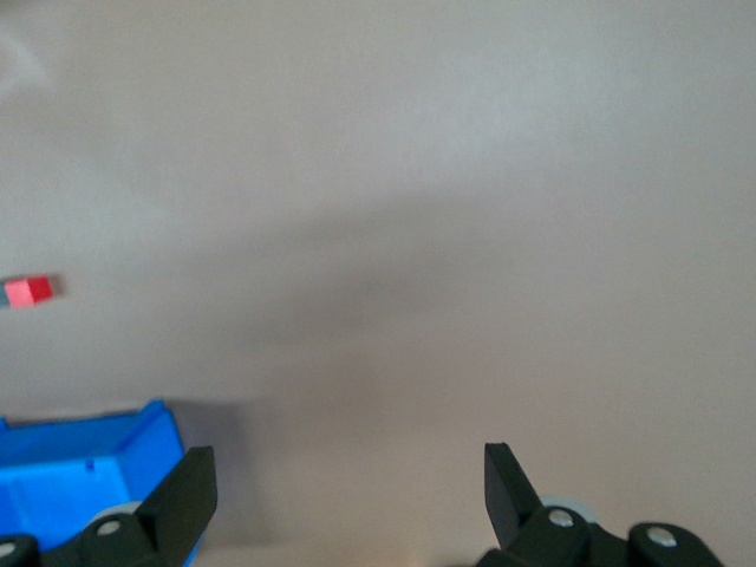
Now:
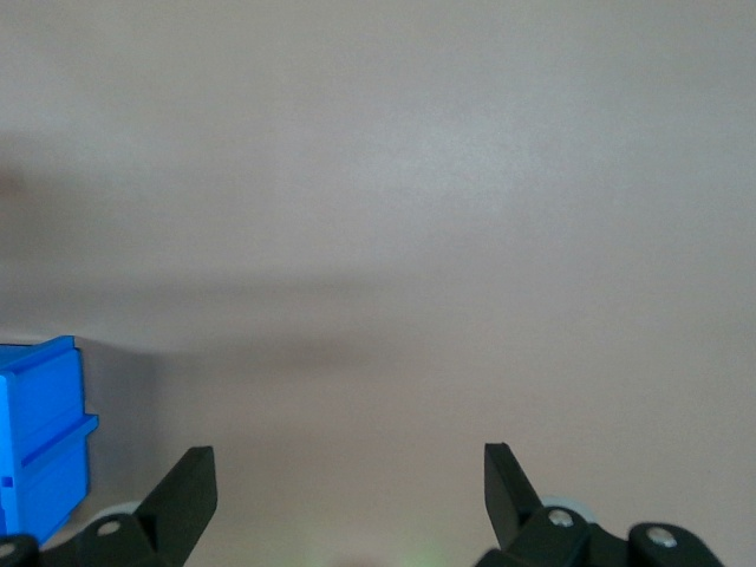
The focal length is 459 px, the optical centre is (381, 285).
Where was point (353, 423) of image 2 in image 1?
[429, 439]
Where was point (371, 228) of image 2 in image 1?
[410, 255]
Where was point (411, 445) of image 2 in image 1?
hidden
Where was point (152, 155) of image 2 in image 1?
[192, 227]
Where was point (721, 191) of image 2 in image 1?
out of view
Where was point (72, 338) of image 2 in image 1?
[161, 400]
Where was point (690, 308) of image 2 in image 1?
out of view
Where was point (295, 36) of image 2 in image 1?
[297, 82]
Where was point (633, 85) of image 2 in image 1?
[668, 46]
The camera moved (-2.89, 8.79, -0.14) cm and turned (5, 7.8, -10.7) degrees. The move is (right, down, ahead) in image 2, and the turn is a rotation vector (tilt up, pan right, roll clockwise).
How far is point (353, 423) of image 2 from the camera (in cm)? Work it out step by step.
In image 1: (429, 439)
Lens distortion: small
Corrected for the turn = (429, 439) rotated by (-5, -7.8, 10.7) degrees = (333, 485)
Disparity in y = 485 - 423 = 62 px
Pixels from centre = 485 - 285 = 200 px
Depth = (focal length · move down - pixels from centre · move ahead) / disparity = (459 · 8.79 - 200 · (-0.14)) / 62 = (4034.61 - (-28)) / 62 = 4062.61 / 62 = 65.5 cm
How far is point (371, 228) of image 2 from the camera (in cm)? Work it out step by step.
In image 1: (410, 255)
Lens distortion: small
Corrected for the turn = (410, 255) rotated by (-5, -7.8, 10.7) degrees = (349, 295)
Disparity in y = 295 - 228 = 67 px
Pixels from centre = 295 - 285 = 10 px
Depth = (focal length · move down - pixels from centre · move ahead) / disparity = (459 · 8.79 - 10 · (-0.14)) / 67 = (4034.61 - (-1.4)) / 67 = 4036.01 / 67 = 60.2 cm
